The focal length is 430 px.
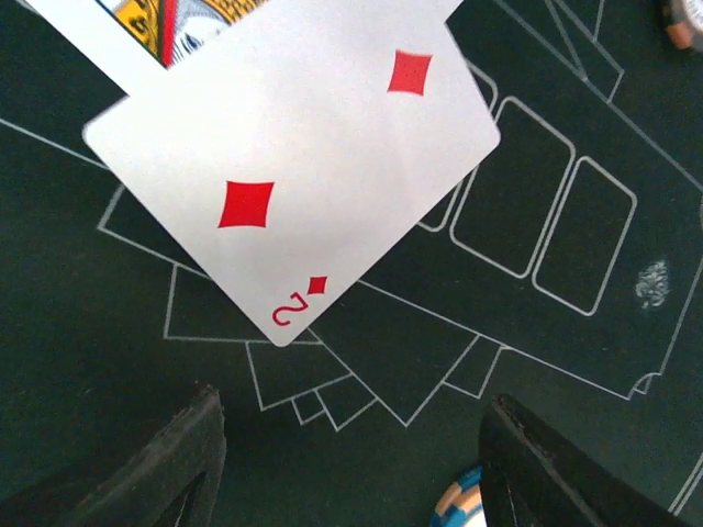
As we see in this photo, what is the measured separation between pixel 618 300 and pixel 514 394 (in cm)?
5.4

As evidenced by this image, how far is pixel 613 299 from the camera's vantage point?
5.95 inches

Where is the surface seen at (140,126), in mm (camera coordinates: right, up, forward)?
(-43, 27, 86)

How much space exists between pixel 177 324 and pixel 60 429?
0.099 feet

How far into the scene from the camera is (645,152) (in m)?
0.150

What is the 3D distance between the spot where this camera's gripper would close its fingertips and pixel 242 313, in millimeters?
35

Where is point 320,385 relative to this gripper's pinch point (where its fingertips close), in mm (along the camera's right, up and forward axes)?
(-9, 3, 13)

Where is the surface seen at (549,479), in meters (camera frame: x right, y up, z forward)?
(0.028, -0.031, 0.060)

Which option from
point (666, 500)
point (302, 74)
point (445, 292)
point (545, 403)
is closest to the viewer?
point (302, 74)

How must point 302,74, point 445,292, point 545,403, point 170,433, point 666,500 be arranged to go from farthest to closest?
point 666,500 > point 545,403 > point 445,292 > point 302,74 > point 170,433

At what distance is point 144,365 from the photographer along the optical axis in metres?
0.091

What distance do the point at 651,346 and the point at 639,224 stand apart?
49mm

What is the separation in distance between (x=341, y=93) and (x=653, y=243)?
130mm

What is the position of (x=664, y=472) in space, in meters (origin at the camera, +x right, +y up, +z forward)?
(0.129, -0.087, 0.176)

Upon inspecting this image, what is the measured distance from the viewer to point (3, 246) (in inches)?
3.12

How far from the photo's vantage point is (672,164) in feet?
0.514

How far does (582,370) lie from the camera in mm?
148

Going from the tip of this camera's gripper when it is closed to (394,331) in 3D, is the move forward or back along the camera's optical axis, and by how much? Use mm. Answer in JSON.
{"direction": "forward", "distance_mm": 20}

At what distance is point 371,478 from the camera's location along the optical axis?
0.118 metres

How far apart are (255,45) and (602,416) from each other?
165mm

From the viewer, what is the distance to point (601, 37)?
0.135 m

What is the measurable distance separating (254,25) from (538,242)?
0.100 m

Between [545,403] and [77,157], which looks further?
[545,403]

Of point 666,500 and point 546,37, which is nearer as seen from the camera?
point 546,37

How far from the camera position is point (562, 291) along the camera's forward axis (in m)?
0.140

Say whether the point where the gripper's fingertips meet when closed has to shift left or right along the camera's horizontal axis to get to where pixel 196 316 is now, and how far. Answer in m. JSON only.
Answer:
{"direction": "left", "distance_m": 0.035}

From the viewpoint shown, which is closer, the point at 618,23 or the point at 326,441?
the point at 326,441
